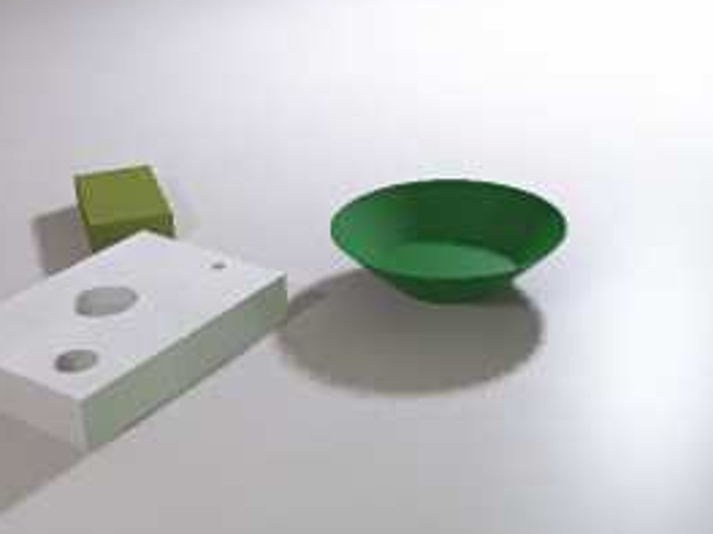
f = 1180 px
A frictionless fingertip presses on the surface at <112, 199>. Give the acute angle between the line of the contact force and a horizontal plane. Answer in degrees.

90°

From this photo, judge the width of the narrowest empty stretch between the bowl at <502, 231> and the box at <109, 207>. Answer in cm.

10.5 centimeters

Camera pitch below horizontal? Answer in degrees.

27°

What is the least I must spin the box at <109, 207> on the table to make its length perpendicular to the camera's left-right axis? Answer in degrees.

17°

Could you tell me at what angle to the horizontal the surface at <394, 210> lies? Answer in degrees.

44°

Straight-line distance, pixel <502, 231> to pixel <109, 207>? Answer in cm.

23.2 centimeters

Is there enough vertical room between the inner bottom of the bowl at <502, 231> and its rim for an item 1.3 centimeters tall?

Yes

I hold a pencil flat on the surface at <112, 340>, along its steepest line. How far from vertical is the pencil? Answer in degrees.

90°

